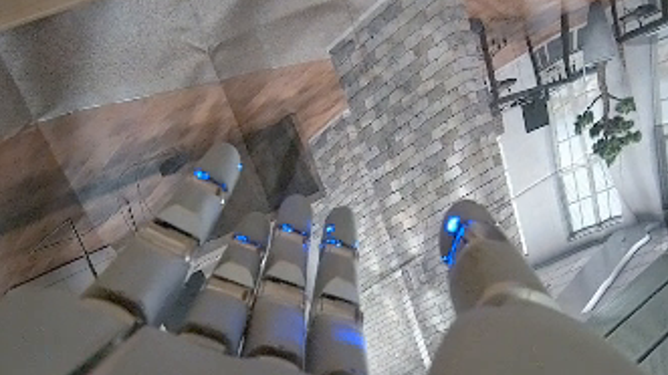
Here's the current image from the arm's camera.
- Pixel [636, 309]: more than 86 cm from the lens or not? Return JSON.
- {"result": true}
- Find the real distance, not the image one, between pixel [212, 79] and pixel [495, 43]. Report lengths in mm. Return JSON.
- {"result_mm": 508}
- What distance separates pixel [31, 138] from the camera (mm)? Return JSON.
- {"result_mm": 538}
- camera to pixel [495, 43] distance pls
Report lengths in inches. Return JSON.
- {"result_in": 32.8}
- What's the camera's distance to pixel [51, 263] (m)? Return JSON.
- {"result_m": 0.540}
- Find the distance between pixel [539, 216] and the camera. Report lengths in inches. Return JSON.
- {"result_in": 35.4}
